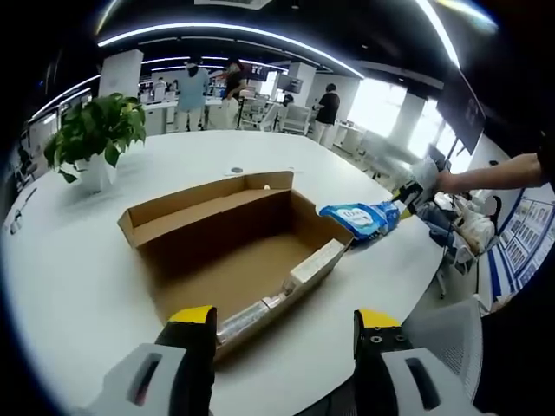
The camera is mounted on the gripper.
the blue pouch at 357,217 z-depth: 42.1cm.
shallower of the spot at 411,159 and the white packet at 317,260: The white packet at 317,260.
camera-to-shoe box at 227,251 distance: 30.5cm.
the spot at 381,302 z-depth: 29.5cm.
the spot at 279,361 to the spot at 373,346 depth separation: 12.5cm.
farther from viewpoint the spot at 358,300 vs the spot at 264,134: The spot at 264,134.
the blue pouch at 357,217–the shoe box at 227,251 distance: 30.6cm.
